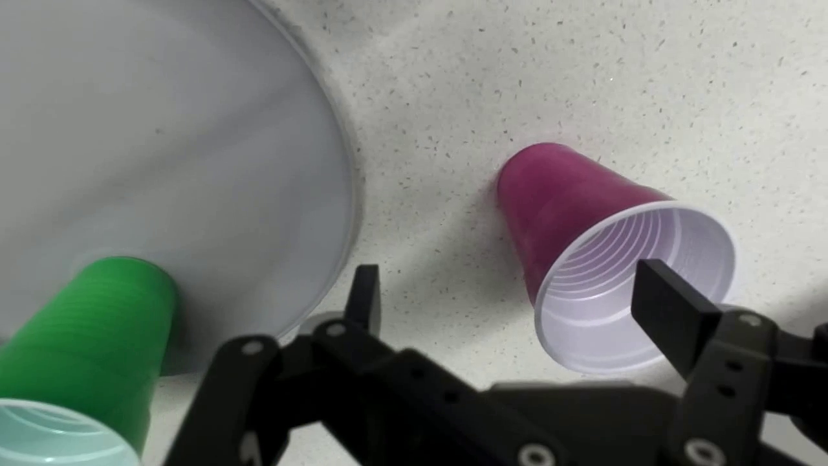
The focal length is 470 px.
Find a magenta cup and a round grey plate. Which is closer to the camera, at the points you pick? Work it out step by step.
Magenta cup: at (593, 222), depth ≈ 18.7 cm
Round grey plate: at (176, 157), depth ≈ 25.9 cm
Compare the depths: 18.7 < 25.9
Closer to the camera: magenta cup
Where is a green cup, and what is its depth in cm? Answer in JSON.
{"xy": [81, 358], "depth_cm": 20.7}
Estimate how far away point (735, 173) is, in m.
0.321
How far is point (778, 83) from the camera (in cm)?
29.3
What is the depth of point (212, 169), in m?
0.265
